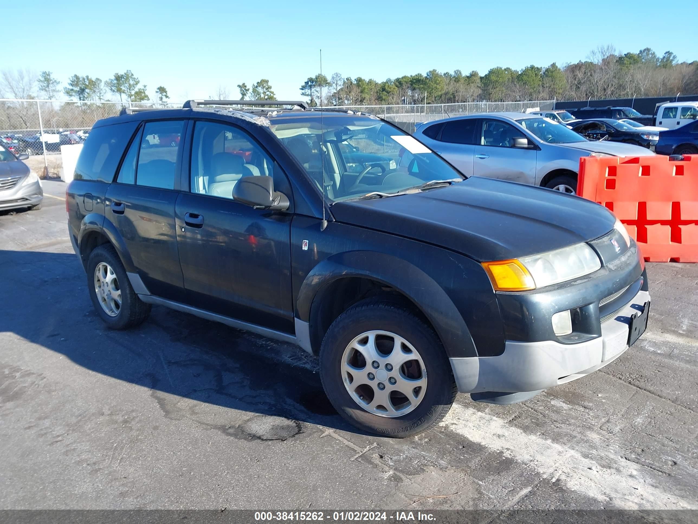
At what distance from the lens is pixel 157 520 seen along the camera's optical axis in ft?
8.73

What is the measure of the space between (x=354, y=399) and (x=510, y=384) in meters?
0.92

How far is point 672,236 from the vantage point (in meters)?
6.38

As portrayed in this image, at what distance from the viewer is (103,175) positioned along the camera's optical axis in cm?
497

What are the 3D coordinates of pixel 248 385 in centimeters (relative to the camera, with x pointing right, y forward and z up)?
(-71, 398, -88)

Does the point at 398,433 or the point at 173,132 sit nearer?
the point at 398,433

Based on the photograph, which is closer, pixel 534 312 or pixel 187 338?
pixel 534 312

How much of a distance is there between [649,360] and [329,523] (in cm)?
278

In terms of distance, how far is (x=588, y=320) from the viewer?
284 centimetres

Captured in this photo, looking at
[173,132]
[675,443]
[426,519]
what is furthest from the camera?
[173,132]

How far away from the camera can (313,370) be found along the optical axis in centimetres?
418

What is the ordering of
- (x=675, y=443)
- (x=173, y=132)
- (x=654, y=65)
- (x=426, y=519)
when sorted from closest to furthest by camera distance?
(x=426, y=519)
(x=675, y=443)
(x=173, y=132)
(x=654, y=65)

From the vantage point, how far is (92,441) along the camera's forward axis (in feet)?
11.0

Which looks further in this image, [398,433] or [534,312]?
[398,433]

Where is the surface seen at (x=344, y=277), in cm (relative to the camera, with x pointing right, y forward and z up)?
(-3, 316, -9)

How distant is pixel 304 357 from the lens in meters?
4.43

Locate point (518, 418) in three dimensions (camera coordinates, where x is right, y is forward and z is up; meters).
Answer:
(1.04, 3.44, -0.96)

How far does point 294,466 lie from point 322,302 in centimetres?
93

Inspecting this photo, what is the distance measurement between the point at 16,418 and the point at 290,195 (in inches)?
91.5

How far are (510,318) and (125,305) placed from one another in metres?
3.49

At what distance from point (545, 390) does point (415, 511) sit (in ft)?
4.56

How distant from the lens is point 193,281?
4.12m

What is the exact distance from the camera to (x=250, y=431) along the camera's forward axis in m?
3.39
